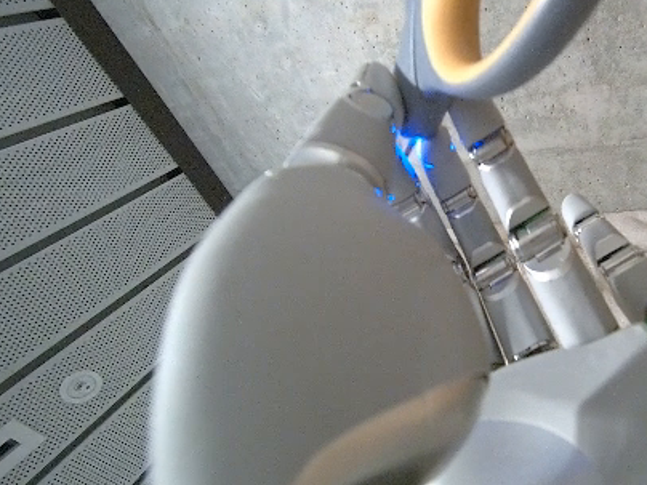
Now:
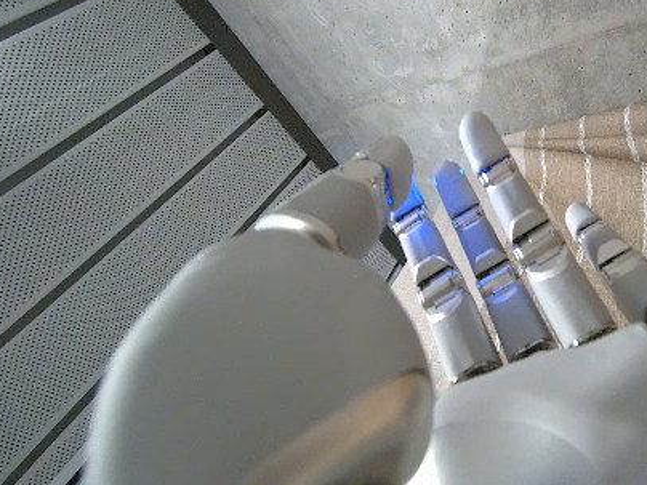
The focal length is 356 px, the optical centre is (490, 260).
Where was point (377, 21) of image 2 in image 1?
[317, 106]
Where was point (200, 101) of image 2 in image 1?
[95, 155]
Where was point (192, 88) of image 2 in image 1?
[87, 141]
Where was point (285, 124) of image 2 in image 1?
[201, 188]
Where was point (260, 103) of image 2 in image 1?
[173, 164]
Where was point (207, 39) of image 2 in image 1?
[120, 92]
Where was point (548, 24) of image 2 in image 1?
hidden
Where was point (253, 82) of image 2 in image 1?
[170, 142]
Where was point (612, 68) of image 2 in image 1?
[545, 182]
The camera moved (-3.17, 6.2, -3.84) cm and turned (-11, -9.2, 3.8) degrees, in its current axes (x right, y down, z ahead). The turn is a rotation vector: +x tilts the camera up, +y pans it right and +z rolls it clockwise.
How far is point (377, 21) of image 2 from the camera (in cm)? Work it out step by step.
In image 1: (317, 106)
Lens distortion: small, but non-square pixels can throw off triangulation
Depth ≈ 93.4 cm
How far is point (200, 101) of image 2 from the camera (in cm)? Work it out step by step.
In image 1: (95, 155)
Lens distortion: small, but non-square pixels can throw off triangulation
Depth ≈ 109.3 cm
